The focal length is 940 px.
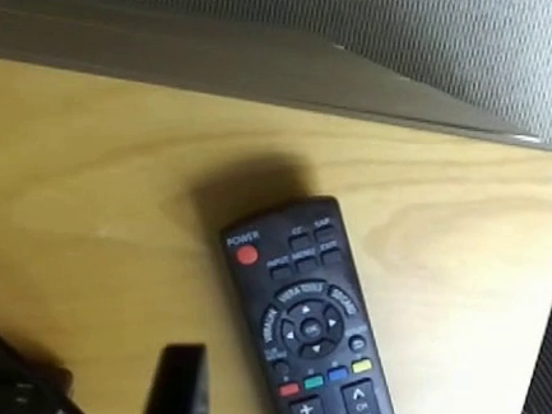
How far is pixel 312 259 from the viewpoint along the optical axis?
377 mm

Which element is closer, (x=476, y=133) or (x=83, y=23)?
(x=476, y=133)

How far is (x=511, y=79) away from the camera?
3.821 feet

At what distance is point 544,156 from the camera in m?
0.402

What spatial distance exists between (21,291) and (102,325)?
0.119ft

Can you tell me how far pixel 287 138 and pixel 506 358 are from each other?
0.142 metres

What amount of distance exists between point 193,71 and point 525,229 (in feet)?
0.551

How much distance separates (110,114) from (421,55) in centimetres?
81.6

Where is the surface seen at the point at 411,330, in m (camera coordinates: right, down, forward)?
(0.060, 0.055, 0.411)

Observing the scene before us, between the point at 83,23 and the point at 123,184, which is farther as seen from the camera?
the point at 83,23

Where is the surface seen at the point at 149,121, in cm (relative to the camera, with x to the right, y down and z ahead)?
(-5.1, -3.4, 37.8)

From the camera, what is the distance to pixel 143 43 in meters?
0.531

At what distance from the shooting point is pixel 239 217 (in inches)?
15.38

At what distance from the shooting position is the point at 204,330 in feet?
1.310

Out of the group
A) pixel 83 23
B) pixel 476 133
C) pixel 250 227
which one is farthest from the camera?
pixel 83 23

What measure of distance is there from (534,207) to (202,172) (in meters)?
0.144

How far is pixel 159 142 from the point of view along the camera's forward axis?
380mm

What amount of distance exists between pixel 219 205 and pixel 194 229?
15mm

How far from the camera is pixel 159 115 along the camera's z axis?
378 mm

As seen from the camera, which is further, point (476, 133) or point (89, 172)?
point (476, 133)

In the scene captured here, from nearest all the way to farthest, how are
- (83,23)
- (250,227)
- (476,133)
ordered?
1. (250,227)
2. (476,133)
3. (83,23)

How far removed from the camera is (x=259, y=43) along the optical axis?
69.5 centimetres

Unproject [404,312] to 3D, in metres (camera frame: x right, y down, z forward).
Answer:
(0.057, 0.047, 0.409)
